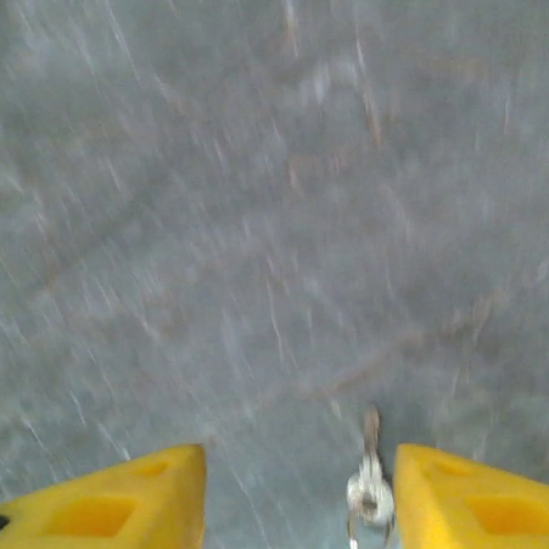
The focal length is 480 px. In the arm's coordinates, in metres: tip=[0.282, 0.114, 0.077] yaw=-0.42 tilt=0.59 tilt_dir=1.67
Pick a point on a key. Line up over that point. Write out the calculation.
Key: pixel (370, 493)
Spot straight below the gripper: (364, 408)
Gap right in the picture: about 0.002 m
Gap up in the picture: about -0.026 m
Picture right, in the arm's axes = (cos(yaw), sin(yaw)) = (cos(-0.42), sin(-0.42)) = (0.913, -0.408)
Picture up, in the arm's axes = (-sin(yaw), cos(yaw)) = (0.408, 0.913)
Move = gap right * picture right + gap up * picture up = 0.002 * (0.913, -0.408) + (-0.026) * (0.408, 0.913) = (-0.009, -0.025) m
New position = tip + move = (0.282, 0.114) + (-0.009, -0.025) = (0.273, 0.089) m
Length of the move = sqrt((-0.009)^2 + (-0.025)^2) = 0.027 m
Lined up to begin with (within 0.02 m)? 0.027 >= 0.02, so no
